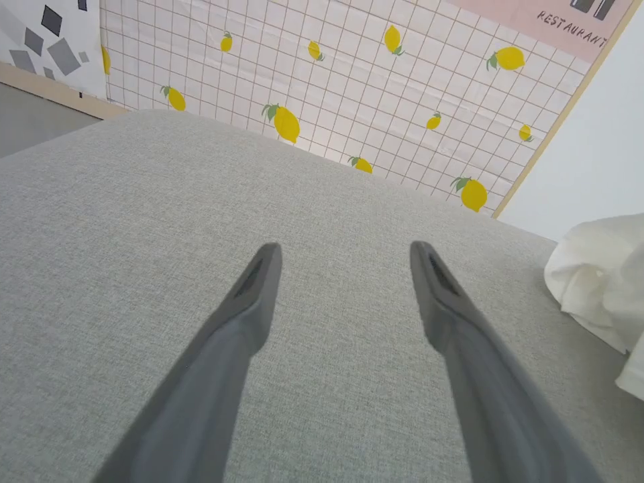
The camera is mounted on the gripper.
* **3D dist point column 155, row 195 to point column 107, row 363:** 0.16 m
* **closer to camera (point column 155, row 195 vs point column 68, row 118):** point column 155, row 195
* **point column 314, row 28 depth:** 0.78 m
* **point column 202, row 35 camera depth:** 0.84 m
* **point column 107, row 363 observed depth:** 0.18 m
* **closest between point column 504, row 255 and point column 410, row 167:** point column 504, row 255
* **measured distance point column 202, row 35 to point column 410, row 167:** 0.66 m
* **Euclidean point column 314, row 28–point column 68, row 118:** 0.83 m
